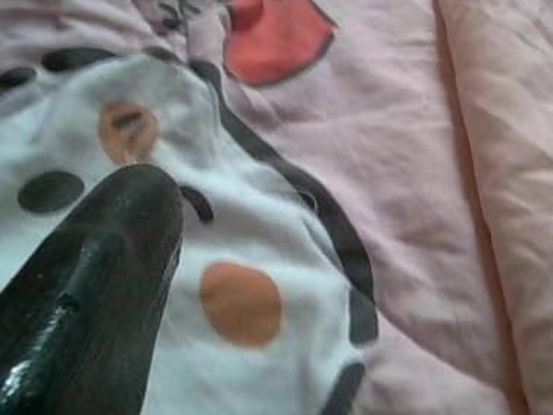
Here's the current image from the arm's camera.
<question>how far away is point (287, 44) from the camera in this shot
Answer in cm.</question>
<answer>The camera is 29.1 centimetres from point (287, 44).</answer>
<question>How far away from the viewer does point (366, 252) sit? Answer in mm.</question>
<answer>Roughly 235 millimetres.</answer>
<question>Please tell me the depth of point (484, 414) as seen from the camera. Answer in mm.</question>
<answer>The camera is 198 millimetres from point (484, 414).</answer>
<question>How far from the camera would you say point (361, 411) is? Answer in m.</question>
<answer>It's roughly 0.202 metres from the lens.</answer>
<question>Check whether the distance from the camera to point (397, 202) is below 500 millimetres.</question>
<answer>yes</answer>
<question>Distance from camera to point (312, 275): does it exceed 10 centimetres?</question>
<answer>yes</answer>
